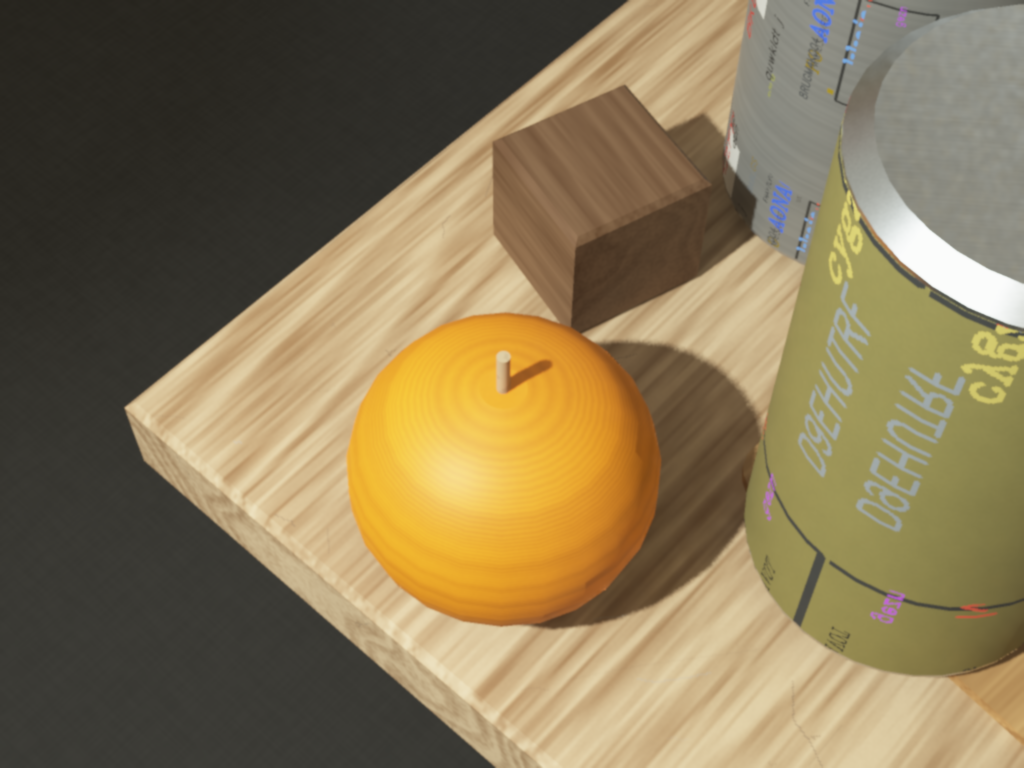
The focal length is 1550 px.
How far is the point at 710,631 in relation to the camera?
0.319 metres

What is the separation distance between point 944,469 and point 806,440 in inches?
1.22

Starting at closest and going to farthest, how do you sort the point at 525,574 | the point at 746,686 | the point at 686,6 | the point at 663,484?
the point at 525,574 → the point at 746,686 → the point at 663,484 → the point at 686,6

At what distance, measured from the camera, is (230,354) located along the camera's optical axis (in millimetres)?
358

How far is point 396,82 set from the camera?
1.495 metres

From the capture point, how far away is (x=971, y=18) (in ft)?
0.791

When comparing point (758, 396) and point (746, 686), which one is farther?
point (758, 396)

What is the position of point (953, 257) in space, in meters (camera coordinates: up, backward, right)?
(0.018, -0.216, 0.061)

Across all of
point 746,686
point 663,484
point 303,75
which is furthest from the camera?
point 303,75

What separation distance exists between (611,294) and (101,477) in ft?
3.168

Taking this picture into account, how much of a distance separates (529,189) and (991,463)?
0.135 meters

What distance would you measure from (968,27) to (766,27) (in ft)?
0.305

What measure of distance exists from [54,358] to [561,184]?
105.2cm

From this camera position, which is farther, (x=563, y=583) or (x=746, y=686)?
(x=746, y=686)

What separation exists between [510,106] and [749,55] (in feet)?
0.258

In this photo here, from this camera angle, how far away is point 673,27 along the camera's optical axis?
41.8 centimetres

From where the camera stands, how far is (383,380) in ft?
0.975

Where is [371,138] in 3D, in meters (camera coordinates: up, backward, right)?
(0.230, -1.454, -0.131)

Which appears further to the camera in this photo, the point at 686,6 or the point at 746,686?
the point at 686,6

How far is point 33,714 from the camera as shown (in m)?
1.136

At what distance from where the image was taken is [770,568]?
1.017 feet

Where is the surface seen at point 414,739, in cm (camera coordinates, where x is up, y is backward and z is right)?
(-25.8, -112.7, -7.1)

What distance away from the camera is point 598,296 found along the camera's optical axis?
352mm
